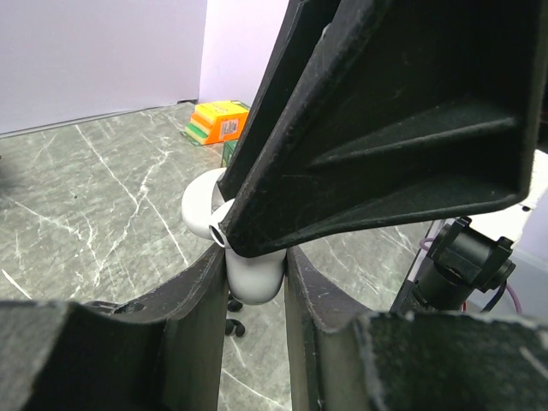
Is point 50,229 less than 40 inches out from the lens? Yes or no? yes
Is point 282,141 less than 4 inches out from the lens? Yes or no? yes
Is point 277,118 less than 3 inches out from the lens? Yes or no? no
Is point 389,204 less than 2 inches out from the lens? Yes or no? no
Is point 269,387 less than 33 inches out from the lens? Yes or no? yes
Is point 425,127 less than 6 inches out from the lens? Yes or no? yes
